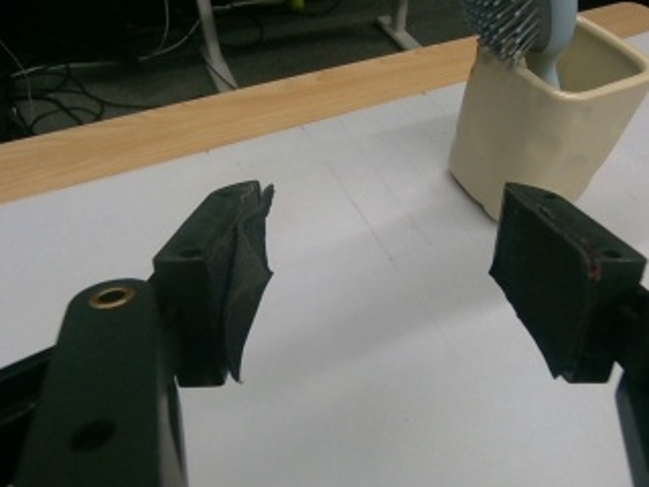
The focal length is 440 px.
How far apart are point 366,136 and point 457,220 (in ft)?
0.35

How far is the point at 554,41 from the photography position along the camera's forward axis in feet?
0.69

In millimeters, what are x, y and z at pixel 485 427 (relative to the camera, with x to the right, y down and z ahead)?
(82, 93, 217)

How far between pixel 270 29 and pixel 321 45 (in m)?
0.24

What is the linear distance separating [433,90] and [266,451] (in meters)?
0.33

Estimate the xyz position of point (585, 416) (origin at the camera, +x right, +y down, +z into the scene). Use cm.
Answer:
(13.6, 9.1, 21.8)

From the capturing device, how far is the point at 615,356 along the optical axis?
7.8 cm

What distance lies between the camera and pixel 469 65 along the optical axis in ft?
1.49

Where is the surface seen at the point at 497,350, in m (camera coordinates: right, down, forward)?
(0.099, 0.061, 0.242)

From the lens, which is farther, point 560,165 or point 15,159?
point 15,159

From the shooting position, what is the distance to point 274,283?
0.27 metres

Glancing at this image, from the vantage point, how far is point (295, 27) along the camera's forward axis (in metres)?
1.82

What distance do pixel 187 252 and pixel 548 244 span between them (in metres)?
0.07

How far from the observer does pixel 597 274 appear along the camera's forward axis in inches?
2.91

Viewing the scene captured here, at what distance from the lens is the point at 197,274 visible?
79mm

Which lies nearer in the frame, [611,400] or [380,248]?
[611,400]

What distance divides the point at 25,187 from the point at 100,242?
0.361ft

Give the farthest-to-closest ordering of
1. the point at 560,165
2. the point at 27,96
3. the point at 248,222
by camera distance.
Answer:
the point at 27,96 > the point at 560,165 > the point at 248,222

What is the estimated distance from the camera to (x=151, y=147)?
0.38m

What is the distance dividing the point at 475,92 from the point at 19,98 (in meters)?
1.68

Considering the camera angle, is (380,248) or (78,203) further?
(78,203)

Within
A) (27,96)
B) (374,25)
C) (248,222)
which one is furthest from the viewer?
(374,25)

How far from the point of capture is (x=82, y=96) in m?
1.50
